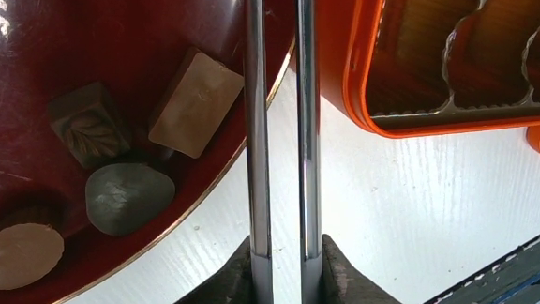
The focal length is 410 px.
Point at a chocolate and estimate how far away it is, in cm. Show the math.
Location: (87, 125)
Opposite edges: (70, 92), (107, 160)
Span in pixels = sqrt((107 - 70)^2 + (160 - 92)^2) = 77 px
Actual span: about 2.5 cm
Distance = focal length * actual span / span in pixels = 410 * 2.5 / 77 = 13.3 cm
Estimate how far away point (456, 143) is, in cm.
24.2
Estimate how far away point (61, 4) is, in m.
0.12
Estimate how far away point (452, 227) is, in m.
0.29
